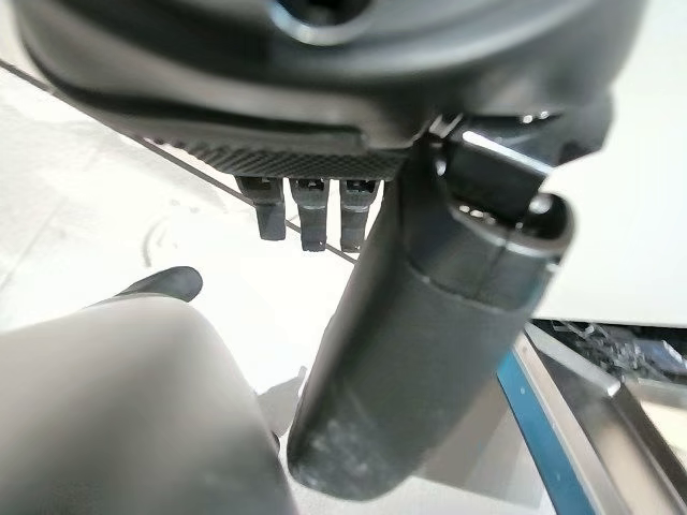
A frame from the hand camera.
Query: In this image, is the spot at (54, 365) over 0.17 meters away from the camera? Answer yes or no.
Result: No
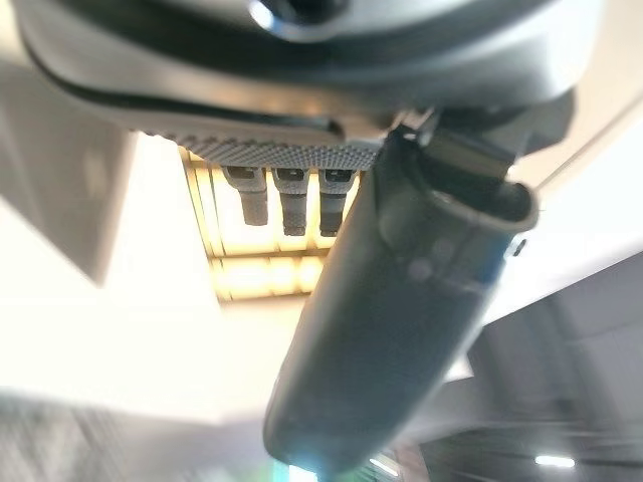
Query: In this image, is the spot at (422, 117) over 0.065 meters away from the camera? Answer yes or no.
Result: No
